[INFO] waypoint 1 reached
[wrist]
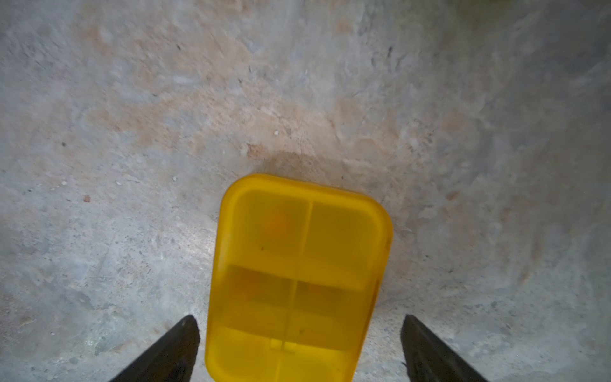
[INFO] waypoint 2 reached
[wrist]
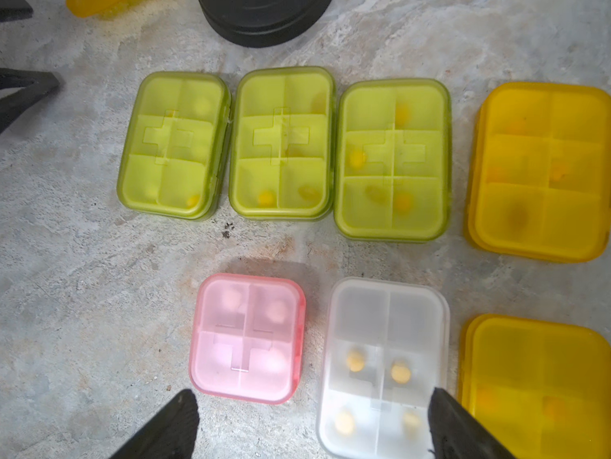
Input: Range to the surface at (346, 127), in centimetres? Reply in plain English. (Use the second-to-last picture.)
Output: Its depth is about 9.8 cm.
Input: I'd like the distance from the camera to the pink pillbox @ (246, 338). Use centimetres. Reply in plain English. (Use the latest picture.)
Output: About 16.6 cm from the camera.
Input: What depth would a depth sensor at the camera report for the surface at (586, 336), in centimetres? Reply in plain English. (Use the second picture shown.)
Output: Estimated at 14.3 cm.
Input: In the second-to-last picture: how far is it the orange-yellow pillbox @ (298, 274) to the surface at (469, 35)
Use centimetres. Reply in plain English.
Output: About 11.8 cm, straight-line.
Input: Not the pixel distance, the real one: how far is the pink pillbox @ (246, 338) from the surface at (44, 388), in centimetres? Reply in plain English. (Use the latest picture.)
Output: approx 17.3 cm
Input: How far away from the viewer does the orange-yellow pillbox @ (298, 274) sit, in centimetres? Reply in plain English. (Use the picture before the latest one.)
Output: It's roughly 9.1 cm from the lens.
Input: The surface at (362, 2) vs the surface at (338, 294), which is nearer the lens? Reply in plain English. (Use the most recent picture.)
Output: That's the surface at (338, 294).
